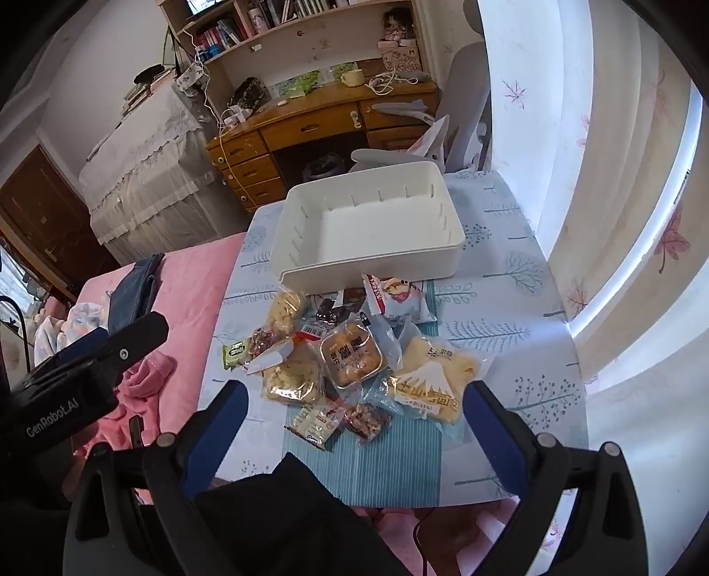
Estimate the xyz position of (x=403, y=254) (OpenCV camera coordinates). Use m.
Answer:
(0.069, -0.074, 0.383)

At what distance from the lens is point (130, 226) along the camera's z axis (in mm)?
1431

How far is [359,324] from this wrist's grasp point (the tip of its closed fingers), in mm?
246

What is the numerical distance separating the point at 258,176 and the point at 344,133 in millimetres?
541

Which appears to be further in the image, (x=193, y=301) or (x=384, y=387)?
(x=193, y=301)

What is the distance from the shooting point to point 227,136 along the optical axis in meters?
1.09

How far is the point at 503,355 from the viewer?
35.7cm

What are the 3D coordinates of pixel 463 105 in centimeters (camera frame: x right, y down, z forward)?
(29.9, -55.2, 55.4)

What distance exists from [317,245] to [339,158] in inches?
51.52

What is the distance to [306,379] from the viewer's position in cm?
37.3

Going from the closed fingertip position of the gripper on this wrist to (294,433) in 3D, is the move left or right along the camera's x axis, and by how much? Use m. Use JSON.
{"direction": "left", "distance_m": 0.091}

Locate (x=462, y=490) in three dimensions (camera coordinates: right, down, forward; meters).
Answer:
(0.142, 0.246, 0.278)

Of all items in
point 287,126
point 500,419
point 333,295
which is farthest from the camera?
point 287,126

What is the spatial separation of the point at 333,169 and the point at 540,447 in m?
1.72

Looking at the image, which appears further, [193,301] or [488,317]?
[193,301]

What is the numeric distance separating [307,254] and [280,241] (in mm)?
78

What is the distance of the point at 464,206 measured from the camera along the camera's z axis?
523mm

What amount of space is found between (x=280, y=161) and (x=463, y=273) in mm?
1264

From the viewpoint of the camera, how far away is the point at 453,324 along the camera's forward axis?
0.40 m

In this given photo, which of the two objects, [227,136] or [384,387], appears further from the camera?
[227,136]

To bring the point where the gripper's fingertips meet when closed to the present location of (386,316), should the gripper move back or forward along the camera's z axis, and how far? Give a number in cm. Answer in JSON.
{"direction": "forward", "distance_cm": 23.3}

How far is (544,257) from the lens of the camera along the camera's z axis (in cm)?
41.4

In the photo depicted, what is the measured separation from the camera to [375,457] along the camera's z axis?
1.087ft

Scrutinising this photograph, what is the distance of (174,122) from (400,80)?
1.24 meters

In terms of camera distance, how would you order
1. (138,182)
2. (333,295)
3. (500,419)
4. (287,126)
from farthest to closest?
1. (138,182)
2. (287,126)
3. (333,295)
4. (500,419)

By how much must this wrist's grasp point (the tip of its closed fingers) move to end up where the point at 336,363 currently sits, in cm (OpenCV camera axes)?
(-2.7, 4.5, 24.3)

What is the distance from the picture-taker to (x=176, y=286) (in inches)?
33.70
